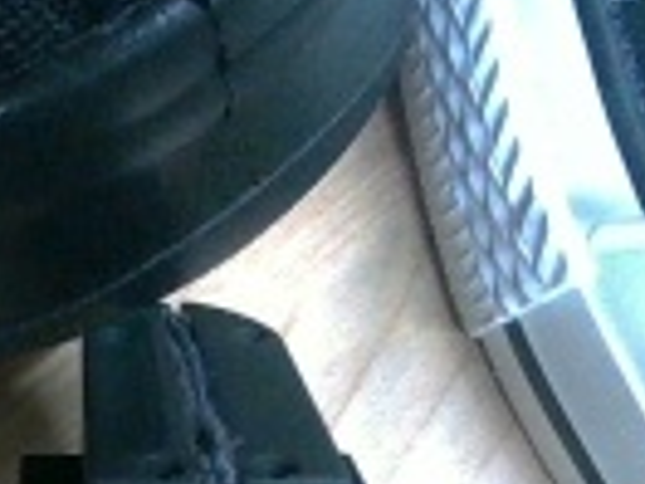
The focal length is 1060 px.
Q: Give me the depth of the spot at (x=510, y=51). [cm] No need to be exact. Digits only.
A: 11
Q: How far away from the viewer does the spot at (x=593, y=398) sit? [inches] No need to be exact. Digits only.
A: 4
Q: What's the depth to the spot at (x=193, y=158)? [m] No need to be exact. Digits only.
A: 0.09
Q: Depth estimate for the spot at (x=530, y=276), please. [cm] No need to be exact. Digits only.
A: 11
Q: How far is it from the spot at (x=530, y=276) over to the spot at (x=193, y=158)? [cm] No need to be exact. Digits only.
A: 4
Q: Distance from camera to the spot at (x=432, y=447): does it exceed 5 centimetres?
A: yes
